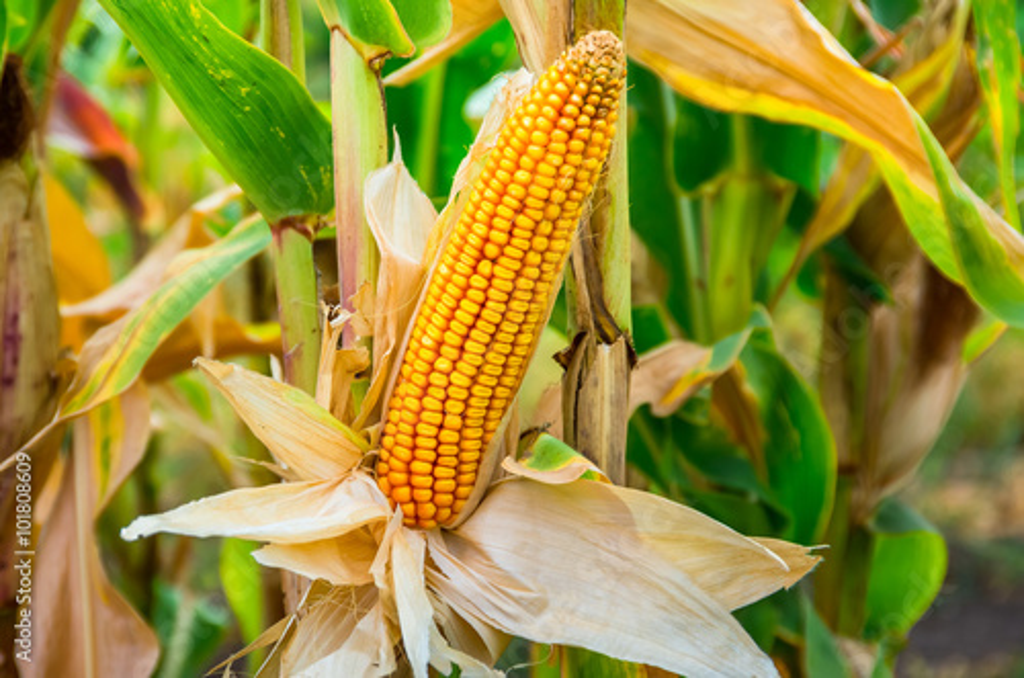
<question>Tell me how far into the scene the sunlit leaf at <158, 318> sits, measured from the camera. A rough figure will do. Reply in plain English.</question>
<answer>It's roughly 22in from the lens.</answer>
